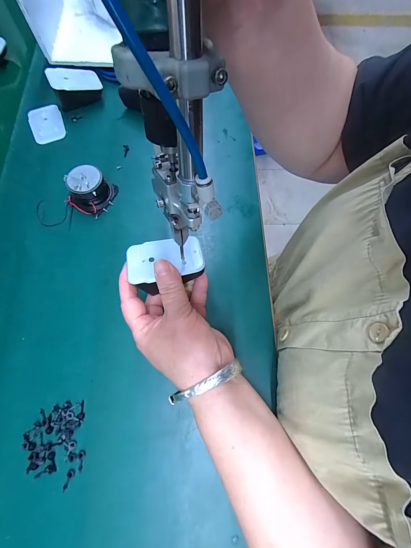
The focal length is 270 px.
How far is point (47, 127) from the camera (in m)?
0.40
